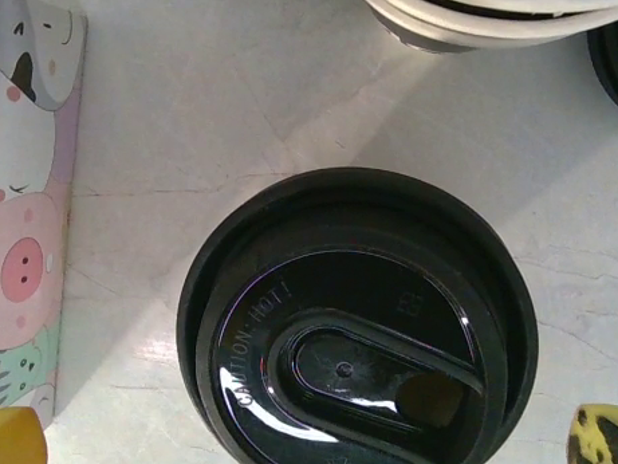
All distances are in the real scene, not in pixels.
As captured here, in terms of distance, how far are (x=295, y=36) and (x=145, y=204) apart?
0.336 feet

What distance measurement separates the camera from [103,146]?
9.61 inches

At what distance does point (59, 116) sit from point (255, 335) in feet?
0.529

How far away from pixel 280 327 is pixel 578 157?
0.163m

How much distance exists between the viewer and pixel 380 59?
8.69 inches

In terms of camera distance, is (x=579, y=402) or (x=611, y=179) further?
(x=579, y=402)

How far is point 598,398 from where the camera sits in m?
0.238

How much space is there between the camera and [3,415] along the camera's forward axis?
84 mm

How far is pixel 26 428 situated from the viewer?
0.284 ft

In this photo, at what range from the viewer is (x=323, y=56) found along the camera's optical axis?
22.3cm

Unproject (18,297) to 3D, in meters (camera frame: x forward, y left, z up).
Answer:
(0.220, 0.124, -0.028)

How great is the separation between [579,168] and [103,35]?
214 millimetres

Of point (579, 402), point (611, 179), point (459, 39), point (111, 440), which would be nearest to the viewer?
point (459, 39)

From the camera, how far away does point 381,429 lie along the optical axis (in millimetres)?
122

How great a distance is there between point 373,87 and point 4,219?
15.7 centimetres

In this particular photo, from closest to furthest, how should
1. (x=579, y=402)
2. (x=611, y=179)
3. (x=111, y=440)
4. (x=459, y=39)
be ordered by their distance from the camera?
(x=459, y=39)
(x=611, y=179)
(x=579, y=402)
(x=111, y=440)

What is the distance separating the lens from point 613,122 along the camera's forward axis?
0.704 feet

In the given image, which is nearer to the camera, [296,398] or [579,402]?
[296,398]

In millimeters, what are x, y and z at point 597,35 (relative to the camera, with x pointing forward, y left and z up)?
(185, -100, 68)

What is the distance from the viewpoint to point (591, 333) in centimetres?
23.2

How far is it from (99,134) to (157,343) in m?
0.105

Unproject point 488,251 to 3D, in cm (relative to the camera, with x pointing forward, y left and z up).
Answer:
(12.0, -4.0, -0.4)

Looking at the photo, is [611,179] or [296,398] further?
[611,179]
